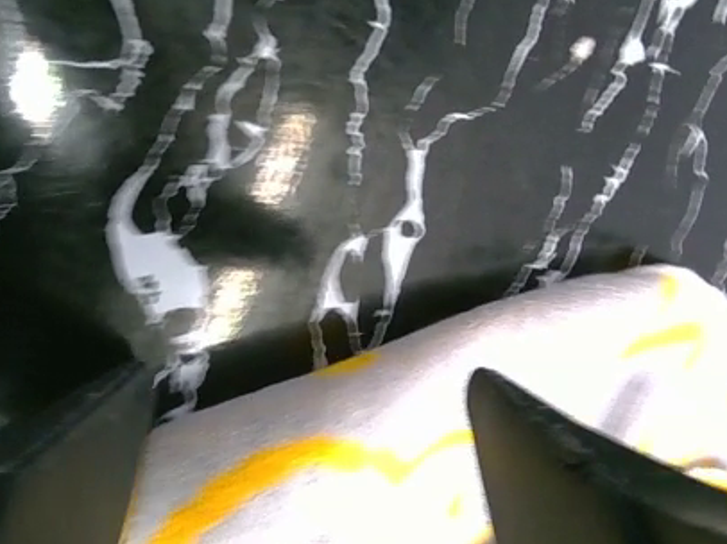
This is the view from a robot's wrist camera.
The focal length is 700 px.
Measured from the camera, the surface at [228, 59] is 13.2 cm away.
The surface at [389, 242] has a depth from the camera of 17.5 cm.
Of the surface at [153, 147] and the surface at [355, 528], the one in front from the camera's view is the surface at [153, 147].
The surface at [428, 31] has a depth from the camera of 15.6 cm.
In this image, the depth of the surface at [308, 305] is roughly 16.9 cm.
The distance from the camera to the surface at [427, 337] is 17.9 cm.
